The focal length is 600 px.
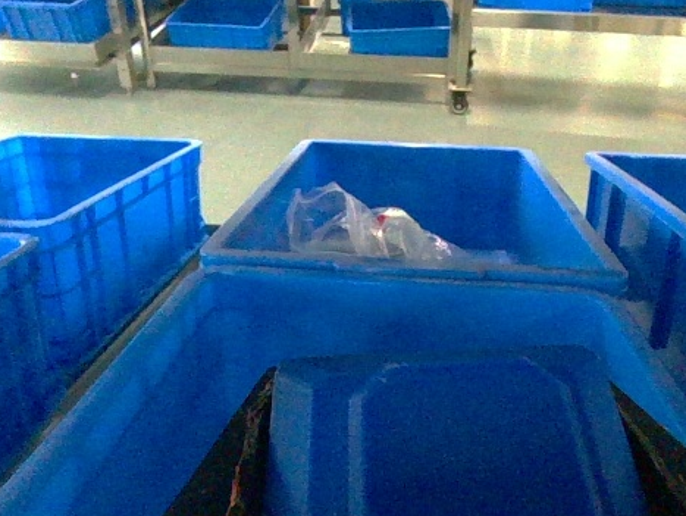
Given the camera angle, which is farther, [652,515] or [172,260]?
[172,260]

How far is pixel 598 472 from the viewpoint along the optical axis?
68mm

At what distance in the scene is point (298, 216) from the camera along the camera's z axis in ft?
2.42

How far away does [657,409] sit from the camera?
319 mm

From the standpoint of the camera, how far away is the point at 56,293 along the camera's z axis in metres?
0.59

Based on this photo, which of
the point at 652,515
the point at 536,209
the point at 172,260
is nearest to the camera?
the point at 652,515

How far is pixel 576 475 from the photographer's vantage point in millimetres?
70

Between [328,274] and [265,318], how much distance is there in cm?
6.2

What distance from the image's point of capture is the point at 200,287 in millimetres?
450

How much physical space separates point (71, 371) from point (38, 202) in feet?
1.58

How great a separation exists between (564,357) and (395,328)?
0.39m

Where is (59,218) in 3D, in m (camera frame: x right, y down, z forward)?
(-0.269, -0.038, 0.574)

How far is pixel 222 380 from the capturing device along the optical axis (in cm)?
49.3

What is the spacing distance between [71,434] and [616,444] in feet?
0.92

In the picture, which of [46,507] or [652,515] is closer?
[652,515]

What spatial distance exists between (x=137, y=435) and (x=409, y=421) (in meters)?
0.32

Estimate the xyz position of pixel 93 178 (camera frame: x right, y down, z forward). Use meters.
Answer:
(-0.400, -0.128, 0.968)

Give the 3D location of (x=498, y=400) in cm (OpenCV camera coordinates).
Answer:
(1.9, 1.8, 7.3)

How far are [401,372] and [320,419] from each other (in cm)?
1.2

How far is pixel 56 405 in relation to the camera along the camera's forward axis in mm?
566

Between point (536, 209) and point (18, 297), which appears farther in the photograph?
point (536, 209)

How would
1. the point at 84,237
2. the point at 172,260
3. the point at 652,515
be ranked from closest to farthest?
the point at 652,515, the point at 84,237, the point at 172,260

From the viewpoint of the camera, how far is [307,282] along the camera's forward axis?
0.47m
